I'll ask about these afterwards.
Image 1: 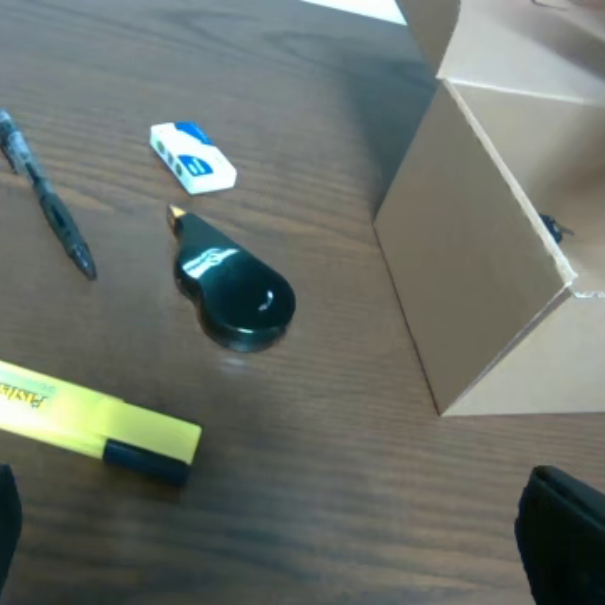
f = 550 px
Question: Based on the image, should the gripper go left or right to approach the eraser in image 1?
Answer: Left.

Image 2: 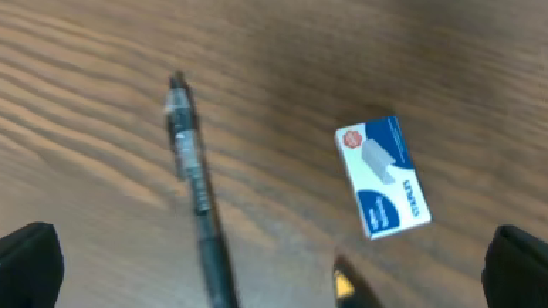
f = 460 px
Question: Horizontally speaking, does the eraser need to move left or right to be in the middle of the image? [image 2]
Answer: Left.

